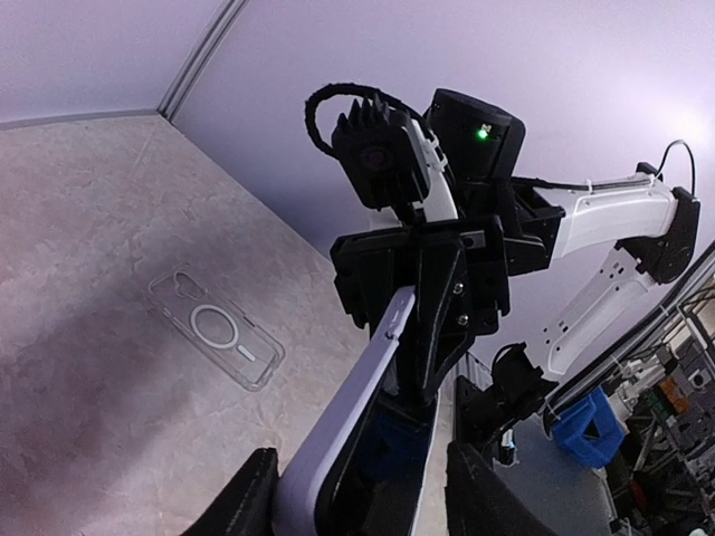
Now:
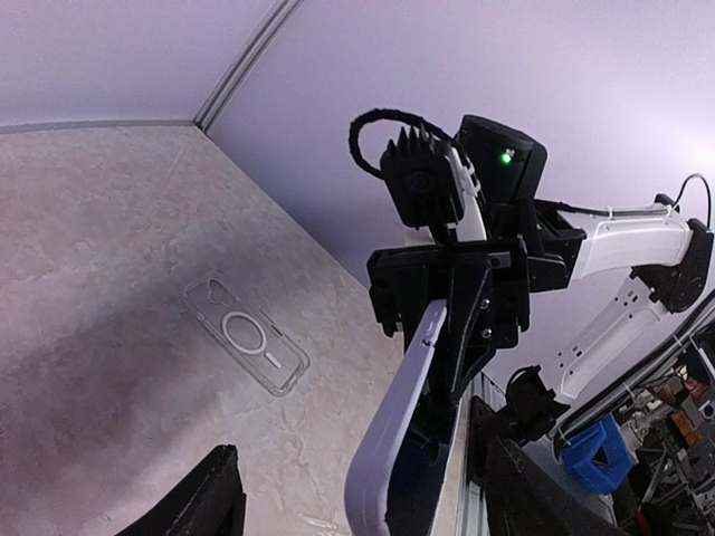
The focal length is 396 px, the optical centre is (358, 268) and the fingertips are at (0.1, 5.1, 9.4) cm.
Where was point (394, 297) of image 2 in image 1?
[359, 286]
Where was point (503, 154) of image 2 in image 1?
[479, 130]
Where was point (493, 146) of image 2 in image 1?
[468, 122]
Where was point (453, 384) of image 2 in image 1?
[424, 380]
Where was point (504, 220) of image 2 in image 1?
[479, 199]
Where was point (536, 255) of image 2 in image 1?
[514, 236]
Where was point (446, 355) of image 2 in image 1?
[415, 348]
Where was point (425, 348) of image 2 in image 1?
[386, 343]
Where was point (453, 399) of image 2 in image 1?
[425, 395]
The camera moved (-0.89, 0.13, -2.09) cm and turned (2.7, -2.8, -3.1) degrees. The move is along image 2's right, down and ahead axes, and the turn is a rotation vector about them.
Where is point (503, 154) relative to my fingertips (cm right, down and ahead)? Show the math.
In image 1: (479, 130)
Lens distortion: too large to triangulate
Estimated depth ≈ 26.7 cm
Right of the camera ≈ 10.5 cm
Down from the camera ≈ -8.3 cm
From the fingertips = (right, down, depth) − fingertips = (10.5, -8.3, 26.7) − (0.1, 5.1, 9.4) = (10.4, -13.4, 17.3) cm
Between the fingers? no
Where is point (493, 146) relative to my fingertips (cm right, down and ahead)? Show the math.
In image 1: (468, 122)
Lens distortion: small
Corrected for the turn = (468, 122) rotated by (-2.7, 2.8, 3.1) degrees = (494, 147)
Disparity in x = 494 − 493 = 1 px, too small to triangulate
Estimated depth ≈ 26.5 cm
Right of the camera ≈ 9.7 cm
Down from the camera ≈ -8.8 cm
From the fingertips = (right, down, depth) − fingertips = (9.7, -8.8, 26.5) − (0.1, 5.1, 9.4) = (9.6, -13.9, 17.1) cm
Between the fingers? no
